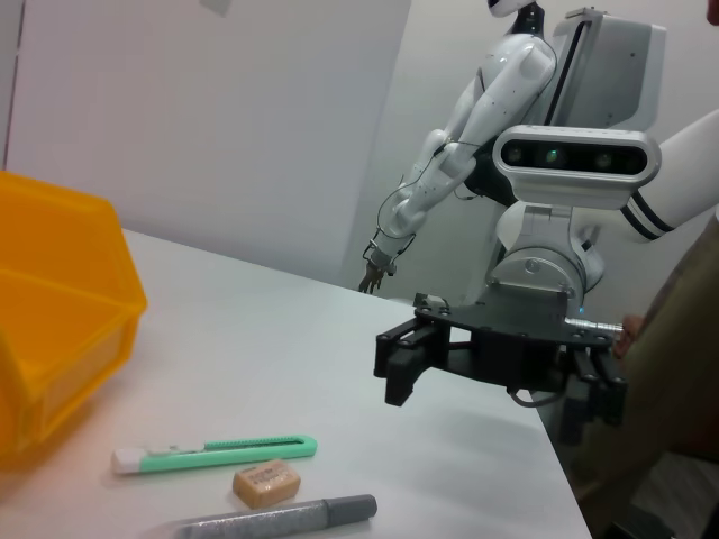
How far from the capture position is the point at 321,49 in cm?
75.0

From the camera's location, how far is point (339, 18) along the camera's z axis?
74.0cm

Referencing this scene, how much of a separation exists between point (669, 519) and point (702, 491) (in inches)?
11.80

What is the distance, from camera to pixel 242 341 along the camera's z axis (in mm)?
571

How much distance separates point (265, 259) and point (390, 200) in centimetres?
128.1

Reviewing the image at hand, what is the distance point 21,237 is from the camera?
42.8cm

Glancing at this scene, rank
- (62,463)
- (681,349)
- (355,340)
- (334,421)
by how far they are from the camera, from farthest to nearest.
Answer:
(681,349) > (355,340) > (334,421) > (62,463)

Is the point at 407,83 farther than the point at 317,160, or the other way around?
the point at 407,83

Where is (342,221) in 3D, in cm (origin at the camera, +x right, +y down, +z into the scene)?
(-1.2, -6.0, 80.9)

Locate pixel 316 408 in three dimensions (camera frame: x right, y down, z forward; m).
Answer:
(-0.026, 0.098, 0.495)

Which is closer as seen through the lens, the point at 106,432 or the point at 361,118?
the point at 106,432

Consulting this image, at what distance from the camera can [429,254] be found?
2.625 m

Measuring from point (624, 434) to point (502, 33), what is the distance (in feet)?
5.081

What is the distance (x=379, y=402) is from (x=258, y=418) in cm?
10.8

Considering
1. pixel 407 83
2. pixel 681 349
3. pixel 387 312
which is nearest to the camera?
pixel 387 312

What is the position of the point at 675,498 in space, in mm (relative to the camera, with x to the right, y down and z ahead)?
(939, 656, 2006)

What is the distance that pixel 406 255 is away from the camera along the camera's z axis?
263.4 centimetres

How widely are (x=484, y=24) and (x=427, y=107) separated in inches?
13.29

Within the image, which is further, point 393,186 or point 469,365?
point 393,186

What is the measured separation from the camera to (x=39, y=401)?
1.073 ft

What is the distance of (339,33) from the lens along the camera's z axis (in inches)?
29.30

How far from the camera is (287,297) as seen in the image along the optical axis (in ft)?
2.290

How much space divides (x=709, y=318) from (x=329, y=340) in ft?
2.960
